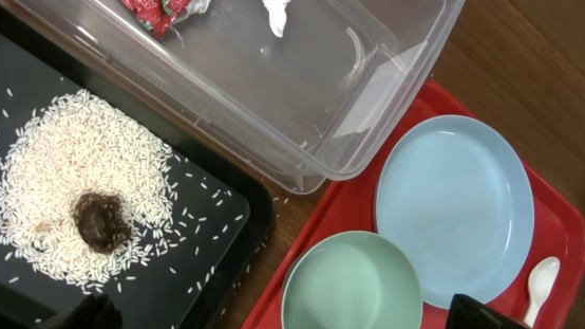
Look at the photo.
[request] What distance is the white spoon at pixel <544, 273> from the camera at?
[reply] ~36.4 centimeters
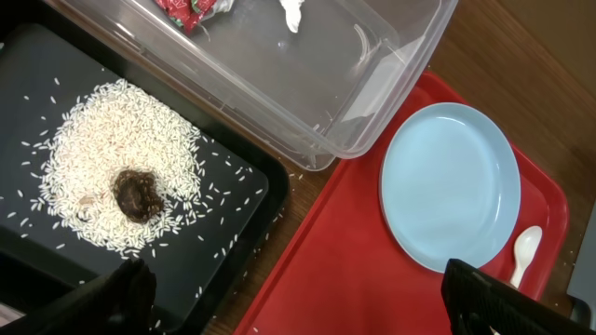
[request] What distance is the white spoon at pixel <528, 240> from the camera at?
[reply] ~36.4 centimeters
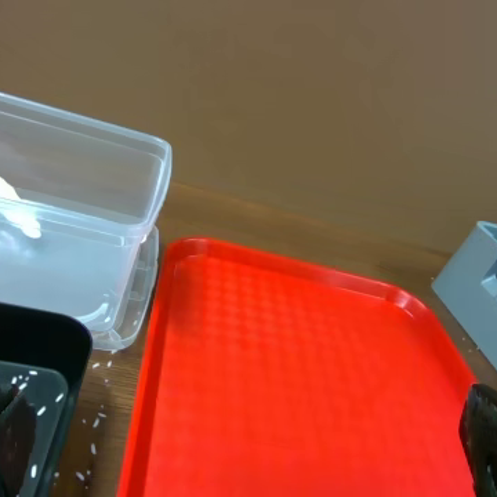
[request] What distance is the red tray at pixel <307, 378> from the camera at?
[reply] ~36.4 centimeters
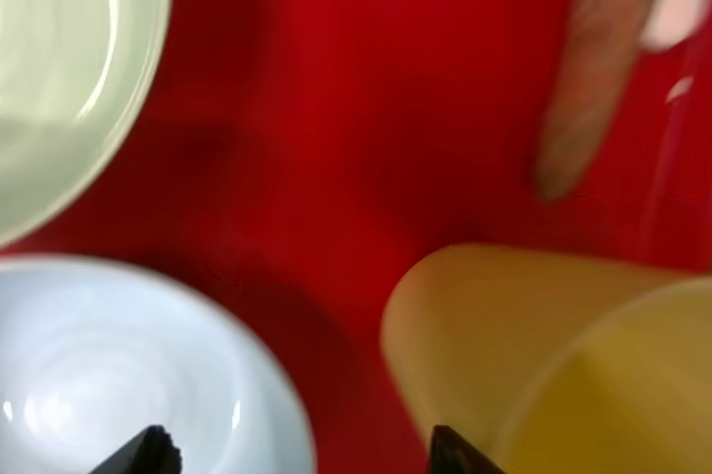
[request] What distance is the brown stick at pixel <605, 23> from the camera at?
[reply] ~14.2 centimeters
